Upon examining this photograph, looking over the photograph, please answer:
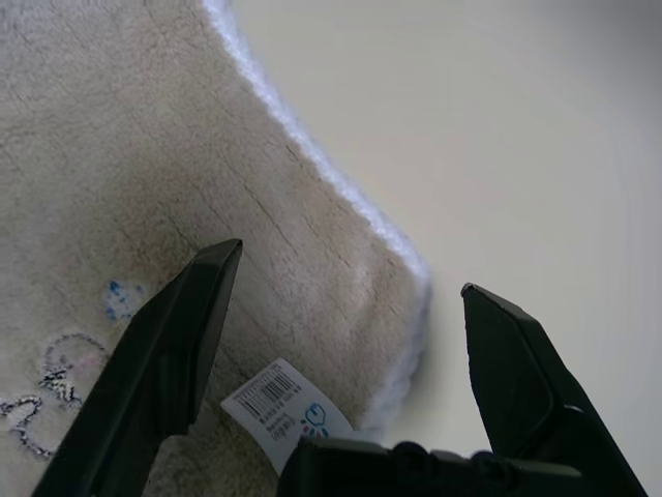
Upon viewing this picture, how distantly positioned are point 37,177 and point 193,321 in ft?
0.32

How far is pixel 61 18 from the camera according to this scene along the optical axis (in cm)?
15.3

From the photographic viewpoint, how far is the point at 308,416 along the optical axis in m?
0.12

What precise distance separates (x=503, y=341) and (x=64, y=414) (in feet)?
0.41

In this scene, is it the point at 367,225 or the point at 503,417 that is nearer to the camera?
the point at 503,417

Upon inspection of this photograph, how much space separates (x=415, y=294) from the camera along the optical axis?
0.518ft

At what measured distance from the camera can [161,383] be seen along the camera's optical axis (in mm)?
77

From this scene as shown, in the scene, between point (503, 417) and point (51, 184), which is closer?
point (503, 417)

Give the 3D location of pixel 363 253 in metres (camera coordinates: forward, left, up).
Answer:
(0.158, -0.012, -0.001)

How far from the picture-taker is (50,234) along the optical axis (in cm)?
13.2

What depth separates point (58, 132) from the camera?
142mm

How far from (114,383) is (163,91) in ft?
0.40

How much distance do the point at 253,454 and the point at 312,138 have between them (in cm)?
11.7

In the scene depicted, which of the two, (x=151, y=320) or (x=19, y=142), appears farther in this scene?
(x=19, y=142)

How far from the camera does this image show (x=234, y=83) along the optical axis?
160mm

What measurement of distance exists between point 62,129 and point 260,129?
0.07m

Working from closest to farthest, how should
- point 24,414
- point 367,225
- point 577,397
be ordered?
point 577,397 < point 24,414 < point 367,225

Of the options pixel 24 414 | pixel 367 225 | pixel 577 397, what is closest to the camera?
pixel 577 397

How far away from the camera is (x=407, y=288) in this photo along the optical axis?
0.16 metres

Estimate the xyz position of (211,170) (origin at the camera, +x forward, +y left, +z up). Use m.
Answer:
(0.151, 0.044, 0.030)

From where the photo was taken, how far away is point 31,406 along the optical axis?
118 millimetres

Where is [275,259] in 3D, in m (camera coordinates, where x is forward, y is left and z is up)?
(0.149, 0.020, -0.003)

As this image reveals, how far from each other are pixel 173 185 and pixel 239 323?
0.05m
